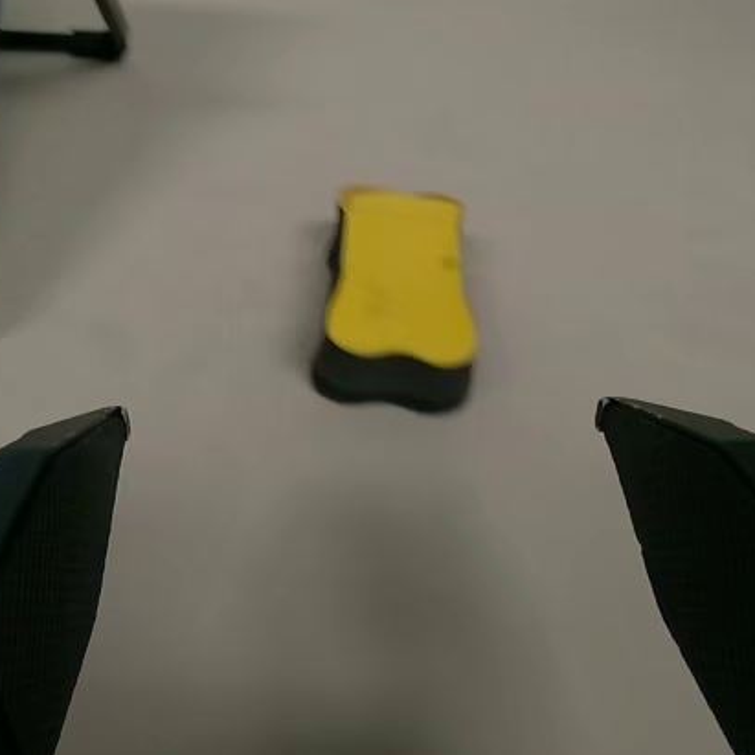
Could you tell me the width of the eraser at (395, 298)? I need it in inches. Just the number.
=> 1.4
